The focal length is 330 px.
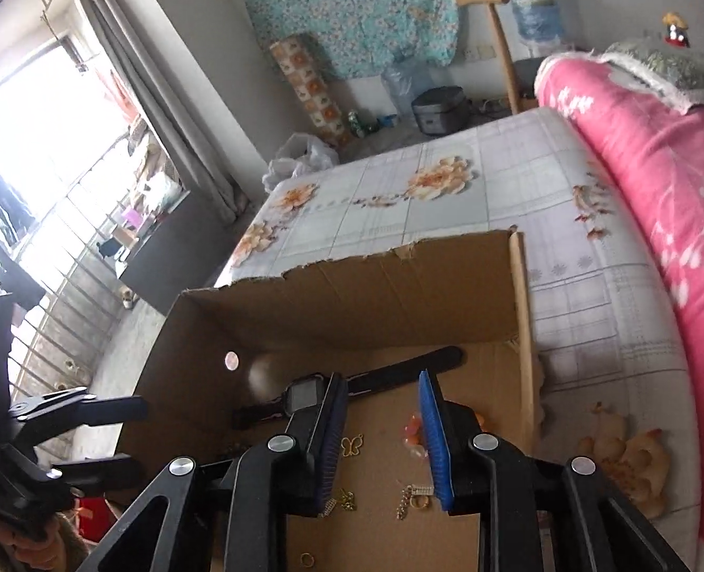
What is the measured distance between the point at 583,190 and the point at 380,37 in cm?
173.2

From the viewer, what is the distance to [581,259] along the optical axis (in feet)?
0.76

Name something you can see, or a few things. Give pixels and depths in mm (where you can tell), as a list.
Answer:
- floral bedsheet (428, 178): 444 mm
- watch (304, 394): 265 mm
- pink blanket (692, 178)
- butterfly charm (353, 445): 241 mm
- rice cooker (439, 110): 1329 mm
- ring (308, 559)

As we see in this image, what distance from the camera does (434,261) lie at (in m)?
0.19

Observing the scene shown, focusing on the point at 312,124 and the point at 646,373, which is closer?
the point at 646,373

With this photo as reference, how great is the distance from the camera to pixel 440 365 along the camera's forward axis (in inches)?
9.65

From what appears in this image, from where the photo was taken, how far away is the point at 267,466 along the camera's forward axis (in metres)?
0.07

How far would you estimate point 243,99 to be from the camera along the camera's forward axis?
1.49 m

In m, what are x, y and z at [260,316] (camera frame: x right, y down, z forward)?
(-0.084, 0.027, 0.291)

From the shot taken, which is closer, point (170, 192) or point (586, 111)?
point (586, 111)

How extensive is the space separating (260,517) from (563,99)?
2.047 feet

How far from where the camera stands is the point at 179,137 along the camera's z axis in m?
1.46

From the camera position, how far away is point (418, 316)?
0.773 ft

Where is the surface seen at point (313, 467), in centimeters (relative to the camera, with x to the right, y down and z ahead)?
(-1.1, 4.5, 7.1)

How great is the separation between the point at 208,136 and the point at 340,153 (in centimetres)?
78.7

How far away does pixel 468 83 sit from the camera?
1.51 meters

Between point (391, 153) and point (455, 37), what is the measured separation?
4.572 feet

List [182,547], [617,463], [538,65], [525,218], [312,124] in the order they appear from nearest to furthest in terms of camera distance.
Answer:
1. [182,547]
2. [617,463]
3. [525,218]
4. [538,65]
5. [312,124]
